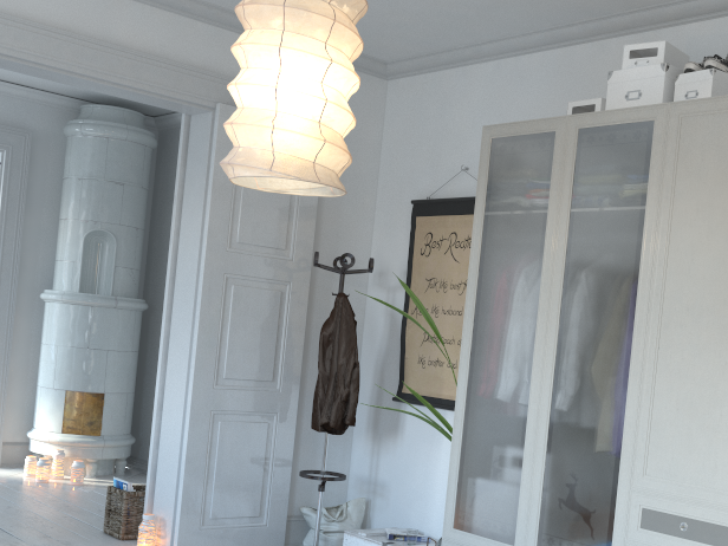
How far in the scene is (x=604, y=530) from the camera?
5.74 meters

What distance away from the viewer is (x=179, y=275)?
5670 mm

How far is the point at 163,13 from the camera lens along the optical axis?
540cm

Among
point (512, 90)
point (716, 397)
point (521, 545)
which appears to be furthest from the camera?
point (512, 90)

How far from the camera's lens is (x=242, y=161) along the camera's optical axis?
2618 mm

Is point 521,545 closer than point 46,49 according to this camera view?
Yes

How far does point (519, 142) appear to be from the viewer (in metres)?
7.44

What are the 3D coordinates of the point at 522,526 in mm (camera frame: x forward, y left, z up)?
(4065, -629, -1004)

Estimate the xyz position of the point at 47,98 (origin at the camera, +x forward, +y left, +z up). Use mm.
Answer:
(8093, 2344, 1286)

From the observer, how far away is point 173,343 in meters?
5.64

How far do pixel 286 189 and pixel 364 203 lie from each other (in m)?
3.33

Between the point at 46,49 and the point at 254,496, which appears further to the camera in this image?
the point at 254,496

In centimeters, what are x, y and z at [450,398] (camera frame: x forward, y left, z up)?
(550, -46, -67)

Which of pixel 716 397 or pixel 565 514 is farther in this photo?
pixel 565 514

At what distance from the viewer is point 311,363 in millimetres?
5974

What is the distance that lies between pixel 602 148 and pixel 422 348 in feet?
6.75

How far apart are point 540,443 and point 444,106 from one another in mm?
2424

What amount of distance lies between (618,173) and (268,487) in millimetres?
2844

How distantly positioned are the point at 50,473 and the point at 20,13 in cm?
389

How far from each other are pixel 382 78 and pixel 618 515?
132 inches

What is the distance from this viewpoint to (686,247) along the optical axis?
11.9 ft

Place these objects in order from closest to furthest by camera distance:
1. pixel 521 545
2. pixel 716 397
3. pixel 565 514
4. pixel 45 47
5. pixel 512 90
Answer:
pixel 716 397 → pixel 521 545 → pixel 45 47 → pixel 512 90 → pixel 565 514

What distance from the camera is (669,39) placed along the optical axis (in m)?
4.72
